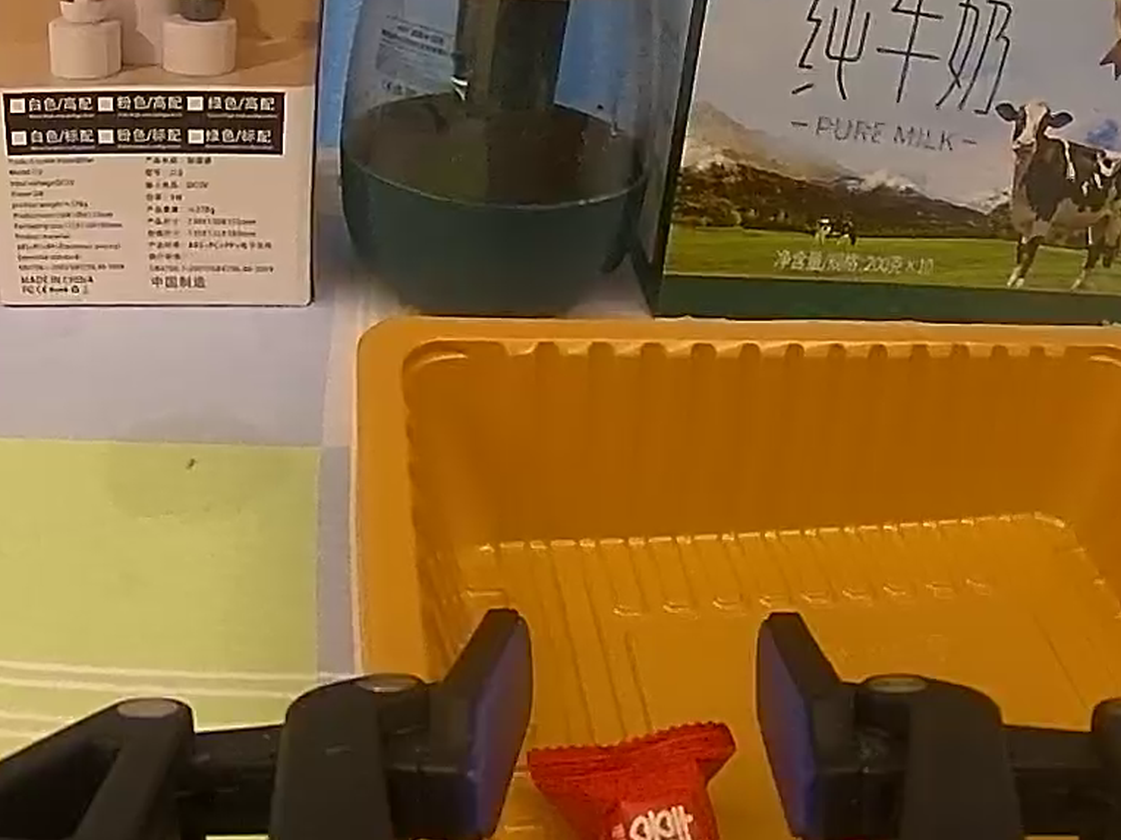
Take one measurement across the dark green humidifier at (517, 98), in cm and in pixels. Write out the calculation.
Actual size: about 11.7 cm
Endpoints: (348, 76), (646, 116)
Size in pixels = sqrt((646 - 348)^2 + (116 - 76)^2) = 301 px
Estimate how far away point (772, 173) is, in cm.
43.5
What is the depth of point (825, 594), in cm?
33.3
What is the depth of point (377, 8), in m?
0.381
